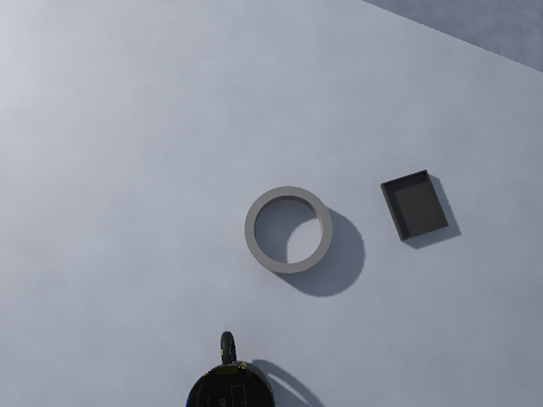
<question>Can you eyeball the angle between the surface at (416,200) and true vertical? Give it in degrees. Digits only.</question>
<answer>90</answer>
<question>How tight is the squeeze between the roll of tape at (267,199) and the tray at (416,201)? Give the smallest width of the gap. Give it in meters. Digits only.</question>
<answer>0.07</answer>
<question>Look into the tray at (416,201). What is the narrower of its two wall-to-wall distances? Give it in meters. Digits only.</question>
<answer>0.05</answer>
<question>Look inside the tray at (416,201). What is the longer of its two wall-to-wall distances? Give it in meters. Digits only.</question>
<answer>0.06</answer>
